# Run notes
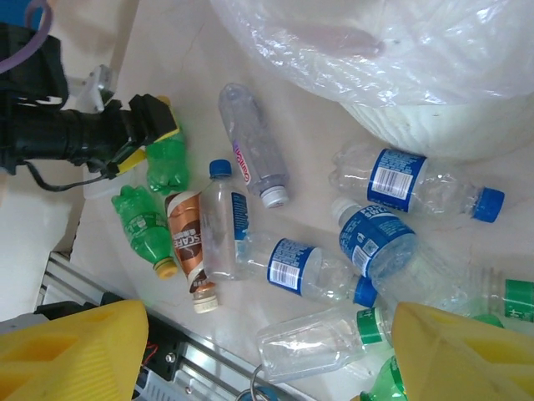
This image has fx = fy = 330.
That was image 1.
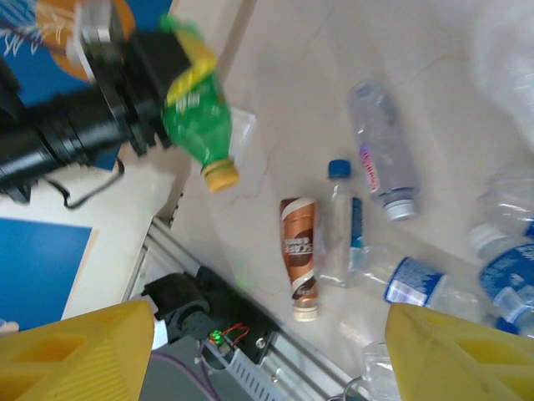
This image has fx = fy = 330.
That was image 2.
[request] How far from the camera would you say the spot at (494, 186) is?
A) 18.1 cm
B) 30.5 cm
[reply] B
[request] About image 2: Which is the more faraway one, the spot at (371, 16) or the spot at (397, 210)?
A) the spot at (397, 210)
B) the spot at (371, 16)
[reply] B
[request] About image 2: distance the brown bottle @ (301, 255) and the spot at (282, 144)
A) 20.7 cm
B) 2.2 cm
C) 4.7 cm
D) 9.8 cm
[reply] A
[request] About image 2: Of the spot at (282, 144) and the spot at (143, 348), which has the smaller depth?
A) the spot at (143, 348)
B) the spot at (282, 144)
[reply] A
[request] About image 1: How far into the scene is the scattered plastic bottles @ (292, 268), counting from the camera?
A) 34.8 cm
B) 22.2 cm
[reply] A
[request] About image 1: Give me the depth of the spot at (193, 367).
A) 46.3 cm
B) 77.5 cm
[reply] A
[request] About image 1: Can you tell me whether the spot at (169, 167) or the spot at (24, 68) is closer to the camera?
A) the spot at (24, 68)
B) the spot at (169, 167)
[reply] A
